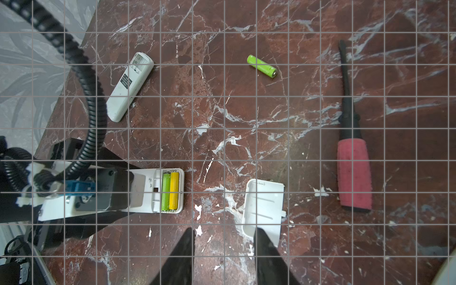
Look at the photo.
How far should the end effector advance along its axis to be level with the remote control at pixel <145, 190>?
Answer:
About 104mm
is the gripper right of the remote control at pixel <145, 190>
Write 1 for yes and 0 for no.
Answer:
1
